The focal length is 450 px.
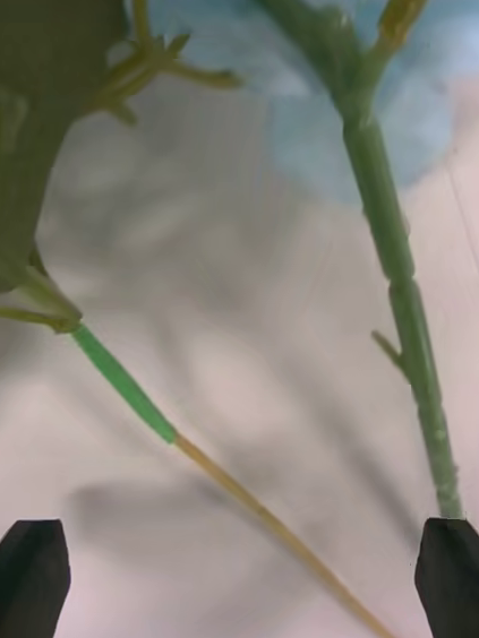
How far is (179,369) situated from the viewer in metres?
0.12

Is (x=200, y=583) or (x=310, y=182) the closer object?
(x=310, y=182)

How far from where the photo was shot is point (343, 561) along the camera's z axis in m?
0.14

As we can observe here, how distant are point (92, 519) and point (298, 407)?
6.5cm

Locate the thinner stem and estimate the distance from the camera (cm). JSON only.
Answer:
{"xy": [122, 386], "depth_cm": 11.4}

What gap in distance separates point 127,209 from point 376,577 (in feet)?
0.46

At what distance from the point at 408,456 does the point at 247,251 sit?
82 mm

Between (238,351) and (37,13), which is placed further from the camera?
(238,351)

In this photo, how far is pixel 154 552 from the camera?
130mm

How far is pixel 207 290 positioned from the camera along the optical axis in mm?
111

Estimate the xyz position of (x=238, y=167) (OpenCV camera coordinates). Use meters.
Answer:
(0.000, -0.036, 0.104)

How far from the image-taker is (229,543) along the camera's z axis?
0.438ft

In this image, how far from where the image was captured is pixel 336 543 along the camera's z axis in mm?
141

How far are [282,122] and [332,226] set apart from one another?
28 millimetres

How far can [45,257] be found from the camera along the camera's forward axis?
0.10 meters

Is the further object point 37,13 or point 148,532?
point 148,532

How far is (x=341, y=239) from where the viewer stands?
0.11 meters

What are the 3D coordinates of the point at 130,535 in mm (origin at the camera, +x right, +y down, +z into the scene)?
(-31, 62, 127)
